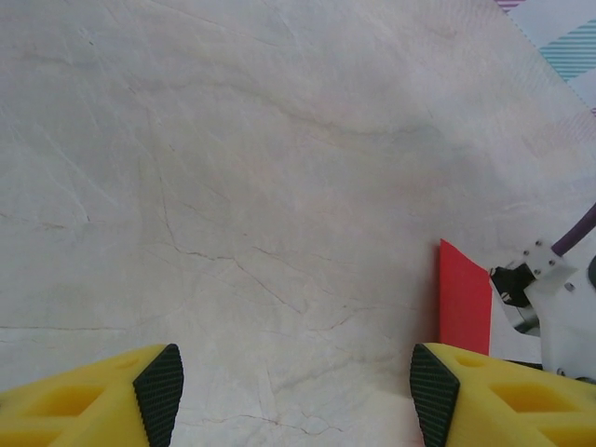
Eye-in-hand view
Input: Distance between the paper seen at (463, 300) and the surface at (52, 16) please
Report lengths in cm. Roughly is fine.
Output: 36
Input: Distance between the surface at (167, 281) and the surface at (89, 76) please
Report lengths in cm. Roughly is fine.
Output: 12
Input: Distance between the surface at (137, 29) and the surface at (198, 375) please
Report lengths in cm. Roughly is fine.
Output: 21
Input: Distance between the surface at (441, 99) and the surface at (379, 247) please
Report lengths in cm. Roughly is fine.
Output: 19
Input: Which sits further from the lens, the surface at (198, 375) or the paper seen at (463, 300)?
Output: paper seen at (463, 300)
Input: Okay, how far behind the surface at (52, 16) does the surface at (379, 247) sit, in cm? Roughly is fine.
Output: 10
